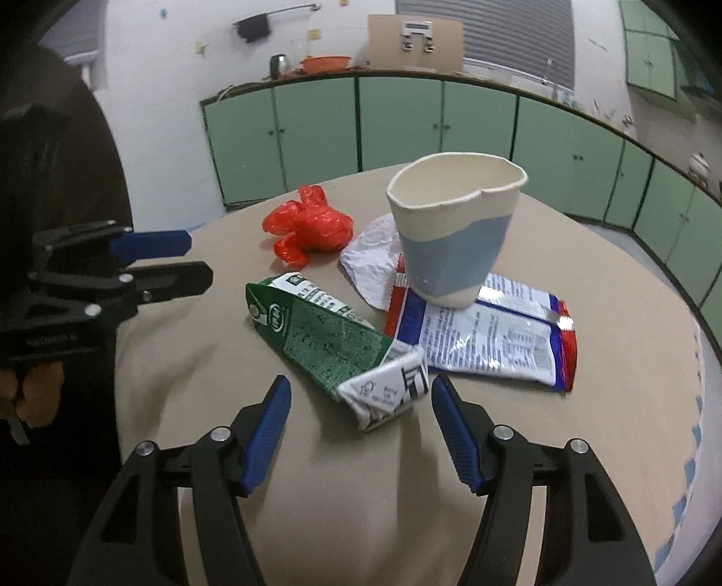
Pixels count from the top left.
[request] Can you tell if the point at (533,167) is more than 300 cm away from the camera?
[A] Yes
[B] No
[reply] B
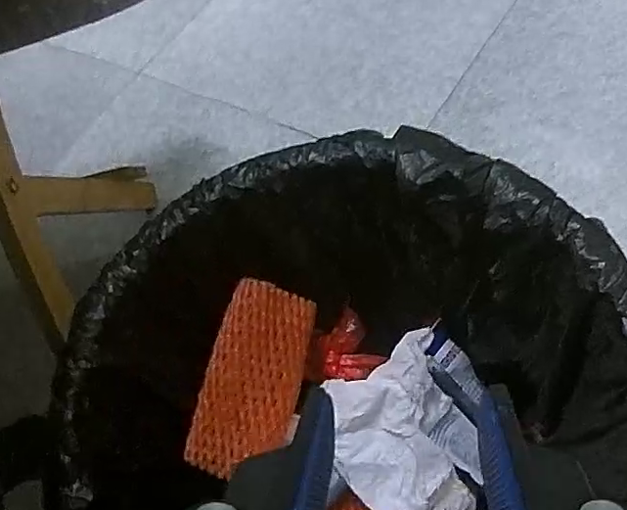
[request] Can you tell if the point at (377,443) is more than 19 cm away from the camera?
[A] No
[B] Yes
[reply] B
